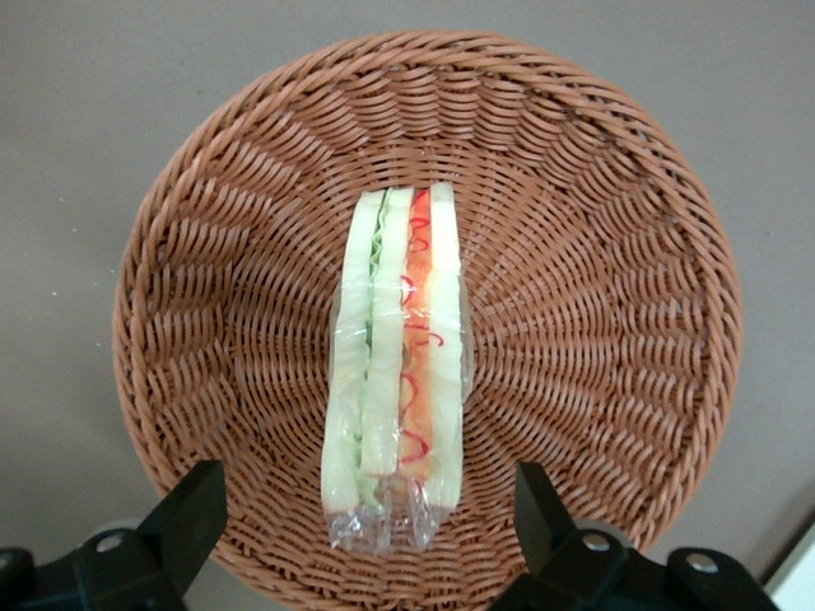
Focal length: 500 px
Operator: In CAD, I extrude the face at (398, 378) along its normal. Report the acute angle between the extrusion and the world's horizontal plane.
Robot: 46°.
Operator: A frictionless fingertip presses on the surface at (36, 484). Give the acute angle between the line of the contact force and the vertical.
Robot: 0°.
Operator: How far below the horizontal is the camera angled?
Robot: 81°.
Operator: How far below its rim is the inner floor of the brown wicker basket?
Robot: 0.049 m.
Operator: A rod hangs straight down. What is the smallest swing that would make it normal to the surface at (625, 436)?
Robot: 63°.
